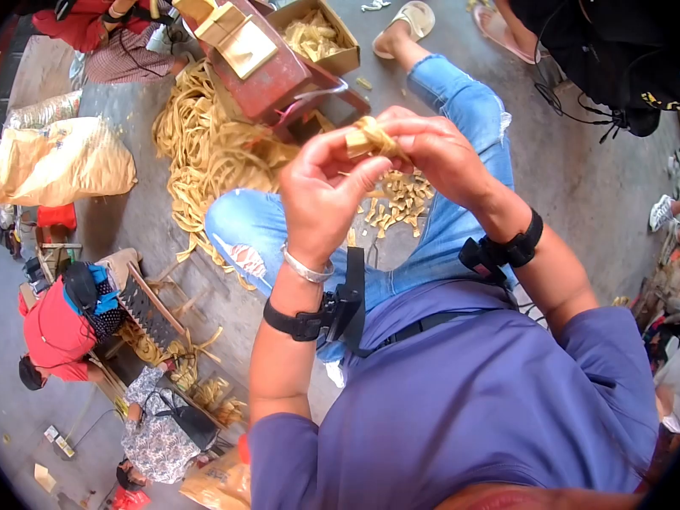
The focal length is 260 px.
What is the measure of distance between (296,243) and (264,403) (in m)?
0.202

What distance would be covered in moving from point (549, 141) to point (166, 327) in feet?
4.910

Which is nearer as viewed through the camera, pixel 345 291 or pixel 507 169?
pixel 345 291

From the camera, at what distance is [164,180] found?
90.1cm

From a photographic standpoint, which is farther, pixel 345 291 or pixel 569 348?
pixel 345 291

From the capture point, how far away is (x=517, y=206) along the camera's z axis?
8.44 inches

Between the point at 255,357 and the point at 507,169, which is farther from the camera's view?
the point at 507,169

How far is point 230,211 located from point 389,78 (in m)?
0.638

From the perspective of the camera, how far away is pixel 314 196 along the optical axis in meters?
0.205

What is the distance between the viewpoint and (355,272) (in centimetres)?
44.4

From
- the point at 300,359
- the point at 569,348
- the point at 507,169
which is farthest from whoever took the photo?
the point at 507,169

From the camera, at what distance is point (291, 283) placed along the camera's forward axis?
24.1cm

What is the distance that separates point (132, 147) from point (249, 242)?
113.0cm

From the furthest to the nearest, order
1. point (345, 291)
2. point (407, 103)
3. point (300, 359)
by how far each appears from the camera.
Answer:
point (407, 103) → point (345, 291) → point (300, 359)

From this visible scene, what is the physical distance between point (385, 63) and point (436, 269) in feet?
2.159

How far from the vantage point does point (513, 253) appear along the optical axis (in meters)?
0.234

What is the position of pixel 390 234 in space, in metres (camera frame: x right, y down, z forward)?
(0.161, -0.063, 0.817)

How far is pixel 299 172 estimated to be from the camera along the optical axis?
0.202m

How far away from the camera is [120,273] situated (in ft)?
3.010

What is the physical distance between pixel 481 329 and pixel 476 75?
0.764 m

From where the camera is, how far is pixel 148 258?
1079 mm

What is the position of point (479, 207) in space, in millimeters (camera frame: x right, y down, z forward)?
(137, -46, 228)

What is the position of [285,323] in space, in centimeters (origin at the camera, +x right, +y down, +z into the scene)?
(-5.5, 7.1, 25.8)
